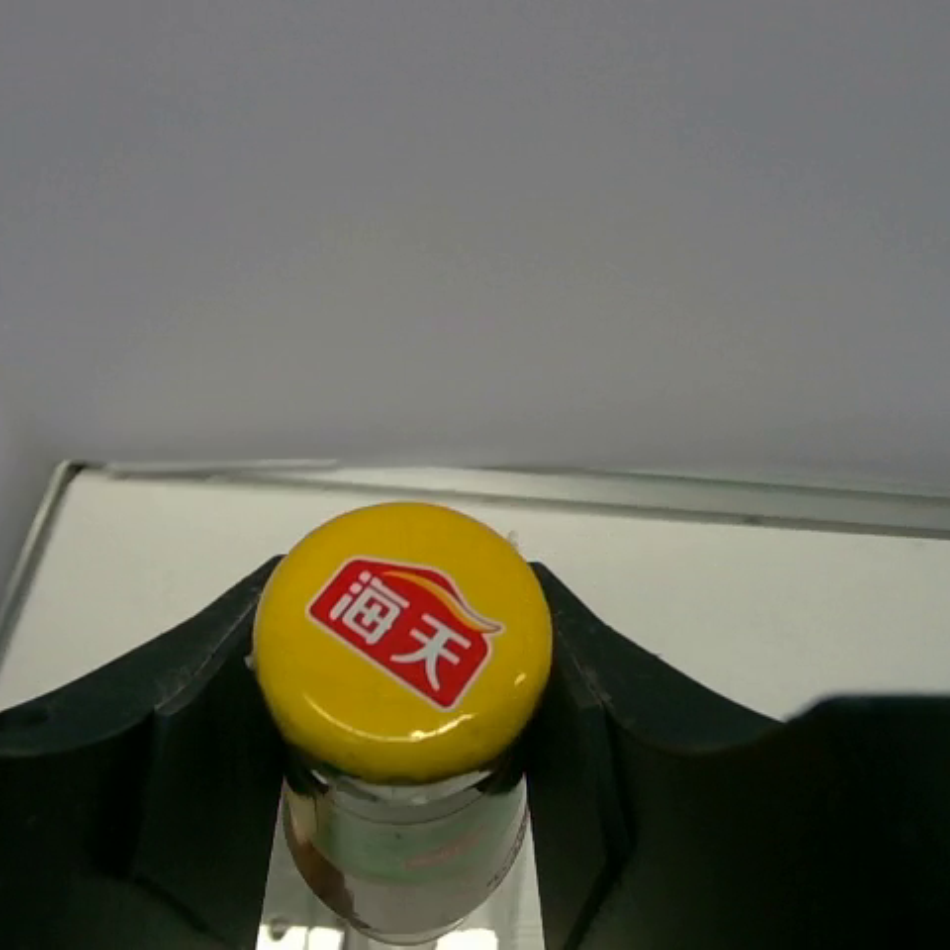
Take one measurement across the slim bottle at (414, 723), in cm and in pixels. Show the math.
Actual span ~ 2.6 cm
Edges: (278, 723), (525, 723)
Span in pixels = 525 - 278 = 247 px
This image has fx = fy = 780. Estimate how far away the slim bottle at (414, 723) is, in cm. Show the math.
Depth = focal length * actual span / span in pixels = 780 * 2.6 / 247 = 8.2 cm
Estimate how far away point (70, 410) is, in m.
0.549
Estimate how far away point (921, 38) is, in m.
0.306
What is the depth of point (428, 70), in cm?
33.4
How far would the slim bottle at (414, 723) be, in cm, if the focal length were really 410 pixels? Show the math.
Depth = focal length * actual span / span in pixels = 410 * 2.6 / 247 = 4.3 cm
